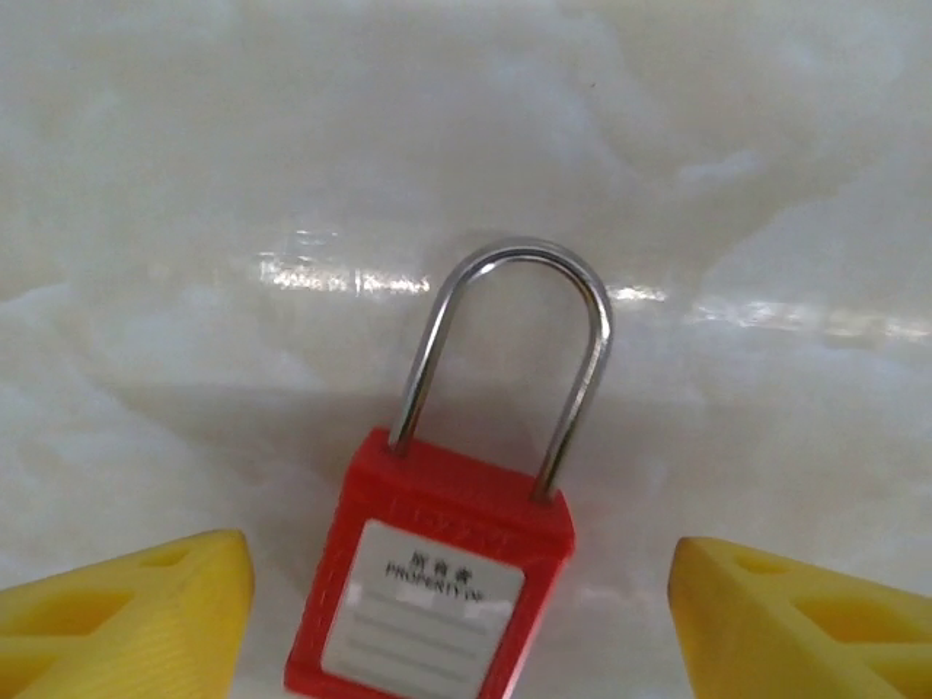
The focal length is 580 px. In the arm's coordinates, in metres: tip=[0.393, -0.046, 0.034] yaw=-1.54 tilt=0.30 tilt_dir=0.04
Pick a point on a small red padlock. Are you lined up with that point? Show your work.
Small red padlock: at (447, 549)
Spot straight below the gripper: (461, 563)
Offset right in the image ≈ -0.002 m
Offset up in the image ≈ 0.003 m
Image right, in the arm's axes = (cos(yaw), sin(yaw)) = (cos(-1.54), sin(-1.54)) = (0.031, -1.000)
Image up, in the arm's axes = (-sin(yaw), cos(yaw)) = (1.000, 0.031)
Move = offset right · image right + offset up · image up = -0.002 · (0.031, -1.000) + 0.003 · (1.000, 0.031) = (0.003, 0.002) m
New position = tip + move = (0.393, -0.046) + (0.003, 0.002) = (0.396, -0.044) m
Length of the move = √(0.003² + 0.002²) = 0.004 m
Lined up (within 0.02 m)? 0.004 < 0.02, so yes
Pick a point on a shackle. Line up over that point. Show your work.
Shackle: at (539, 251)
Spot straight below the gripper: (461, 563)
Offset right in the image ≈ 0.014 m
Offset up in the image ≈ 0.051 m
Image right, in the arm's axes = (cos(yaw), sin(yaw)) = (cos(-1.54), sin(-1.54)) = (0.031, -1.000)
Image up, in the arm's axes = (-sin(yaw), cos(yaw)) = (1.000, 0.031)
Move = offset right · image right + offset up · image up = 0.014 · (0.031, -1.000) + 0.051 · (1.000, 0.031) = (0.051, -0.012) m
New position = tip + move = (0.393, -0.046) + (0.051, -0.012) = (0.444, -0.058) m
Length of the move = √(0.051² + (-0.012)²) = 0.052 m
Lined up to begin with (within 0.02 m)? 0.052 ≥ 0.02, so no
